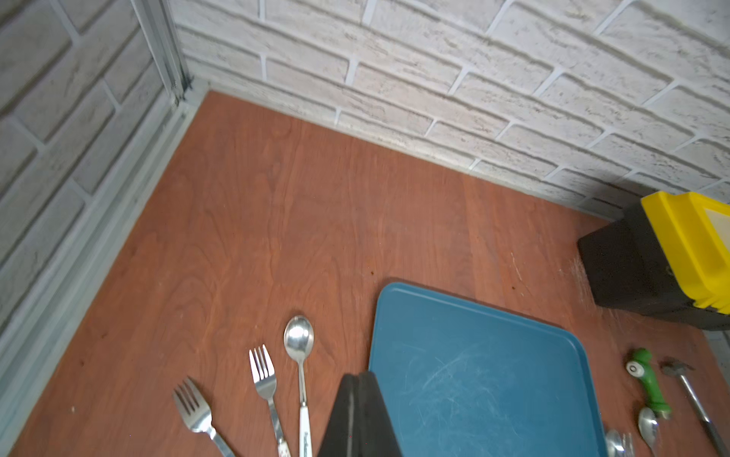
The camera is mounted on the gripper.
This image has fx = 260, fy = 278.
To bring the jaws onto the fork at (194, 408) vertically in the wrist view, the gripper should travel 18.6 cm down.
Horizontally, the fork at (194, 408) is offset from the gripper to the left.
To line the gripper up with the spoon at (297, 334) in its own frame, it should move 7.8 cm to the left and 15.9 cm down.
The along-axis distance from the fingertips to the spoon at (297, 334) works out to 16.4 cm.
